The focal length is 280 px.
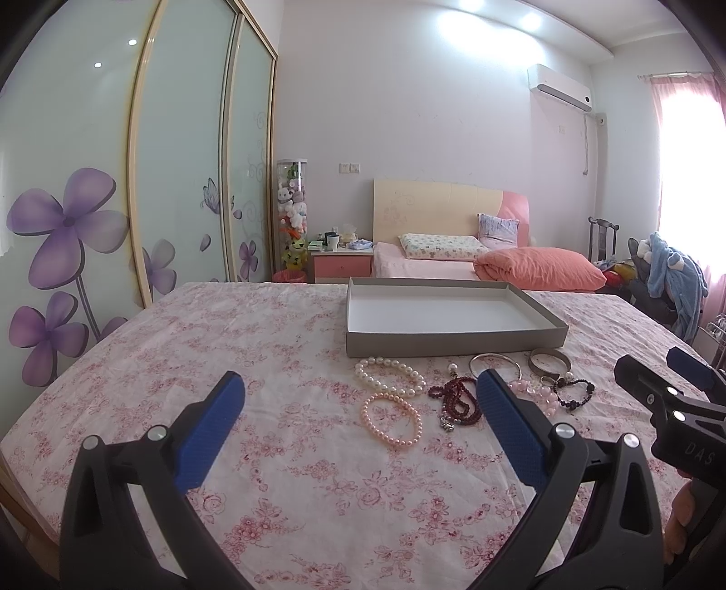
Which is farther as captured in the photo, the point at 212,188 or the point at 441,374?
the point at 212,188

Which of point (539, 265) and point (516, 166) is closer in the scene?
point (539, 265)

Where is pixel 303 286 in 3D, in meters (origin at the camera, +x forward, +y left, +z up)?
(0.571, 0.121, 0.021)

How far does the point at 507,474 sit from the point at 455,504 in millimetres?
54

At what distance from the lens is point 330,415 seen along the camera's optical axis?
243 mm

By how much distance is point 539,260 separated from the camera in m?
1.25

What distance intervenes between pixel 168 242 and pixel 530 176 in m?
2.94

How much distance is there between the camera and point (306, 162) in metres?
2.06

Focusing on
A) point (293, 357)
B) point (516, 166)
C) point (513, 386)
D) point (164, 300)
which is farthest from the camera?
point (516, 166)

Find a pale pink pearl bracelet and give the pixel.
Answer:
(393, 420)

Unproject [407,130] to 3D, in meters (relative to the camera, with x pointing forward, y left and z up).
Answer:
(2.087, -0.392, 1.433)

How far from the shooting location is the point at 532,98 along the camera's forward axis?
1.91 metres

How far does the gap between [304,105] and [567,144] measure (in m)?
2.73

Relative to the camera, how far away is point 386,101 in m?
1.99

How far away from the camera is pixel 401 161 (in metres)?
2.19

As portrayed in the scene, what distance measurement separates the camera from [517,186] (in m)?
2.25

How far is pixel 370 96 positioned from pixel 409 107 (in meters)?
0.36

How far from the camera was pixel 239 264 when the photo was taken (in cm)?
171.4

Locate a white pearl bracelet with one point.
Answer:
[390,375]
